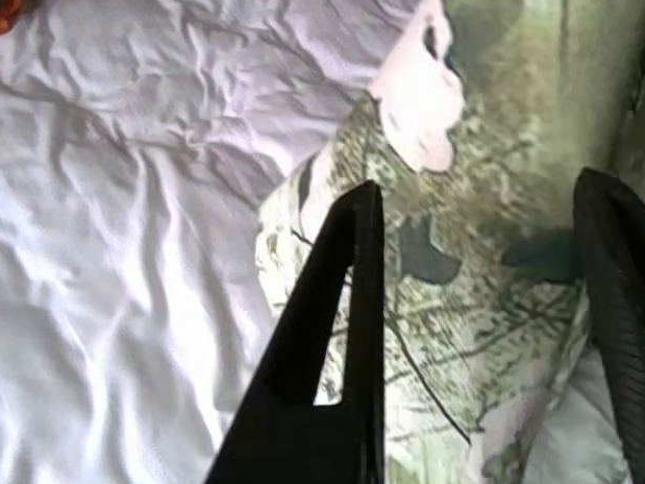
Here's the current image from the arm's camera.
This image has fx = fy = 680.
Which is further off, the spot at pixel (70, 293) or the spot at pixel (53, 5)?
A) the spot at pixel (53, 5)
B) the spot at pixel (70, 293)
Answer: A
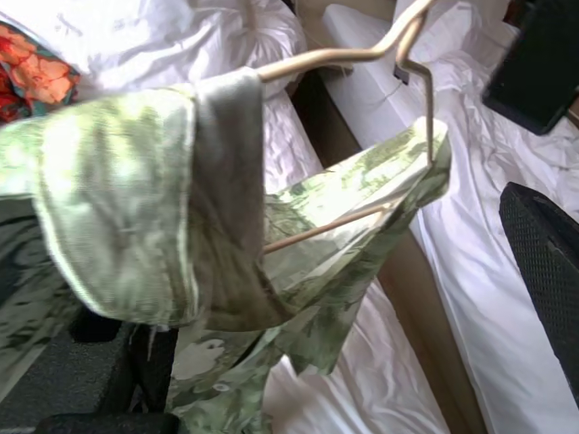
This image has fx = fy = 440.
Which is further off, the spot at pixel (493, 172) or the spot at pixel (472, 83)?
A) the spot at pixel (472, 83)
B) the spot at pixel (493, 172)
Answer: A
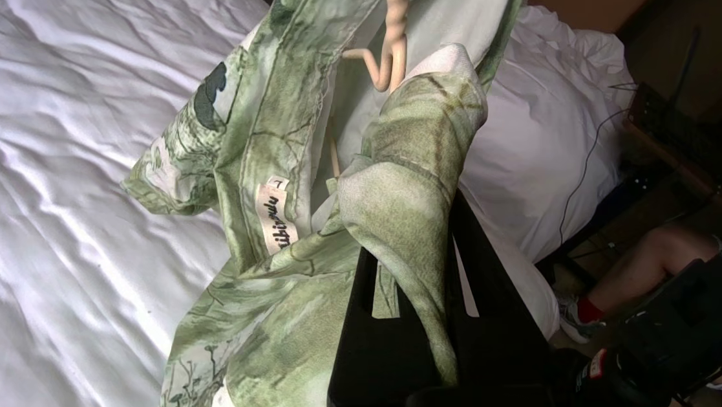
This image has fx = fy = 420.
Which is further off, the spot at pixel (615, 83) or the spot at pixel (29, 290)?
A) the spot at pixel (29, 290)
B) the spot at pixel (615, 83)
Answer: B
